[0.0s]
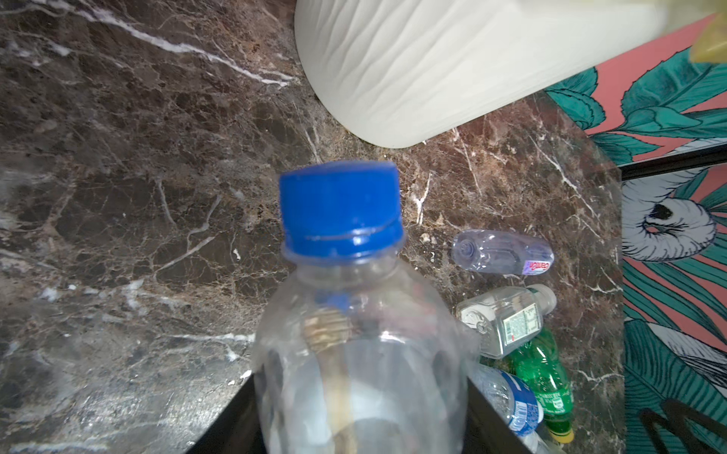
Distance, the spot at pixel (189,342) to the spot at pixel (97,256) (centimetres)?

Straight line: 8.7 cm.

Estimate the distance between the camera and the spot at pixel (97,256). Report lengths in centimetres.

Approximately 18.3 cm.

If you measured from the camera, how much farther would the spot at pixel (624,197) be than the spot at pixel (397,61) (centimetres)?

It's 52.7 cm farther away.

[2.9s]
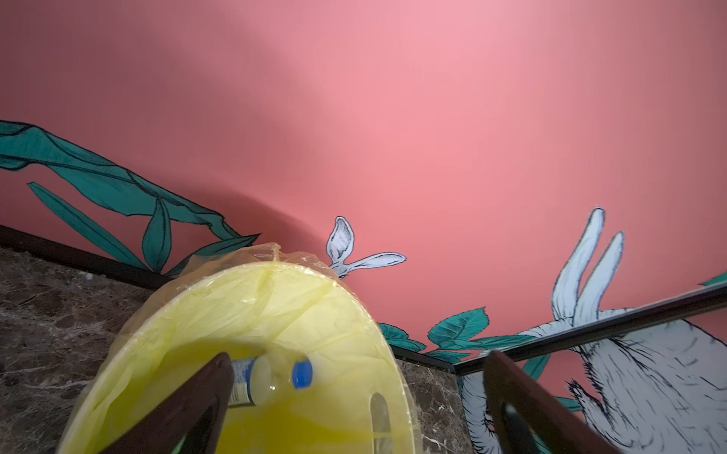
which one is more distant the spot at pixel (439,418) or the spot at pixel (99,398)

The spot at pixel (439,418) is more distant.

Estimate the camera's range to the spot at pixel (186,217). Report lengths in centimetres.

37.0 cm.

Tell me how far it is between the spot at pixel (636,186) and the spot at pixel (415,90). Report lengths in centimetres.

It comes to 37.9 cm.

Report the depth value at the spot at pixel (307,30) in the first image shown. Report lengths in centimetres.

Maybe 24.1 cm.

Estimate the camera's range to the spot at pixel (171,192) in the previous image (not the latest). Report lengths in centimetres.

That's 20.8 cm.

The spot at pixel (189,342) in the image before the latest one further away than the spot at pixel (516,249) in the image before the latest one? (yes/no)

no

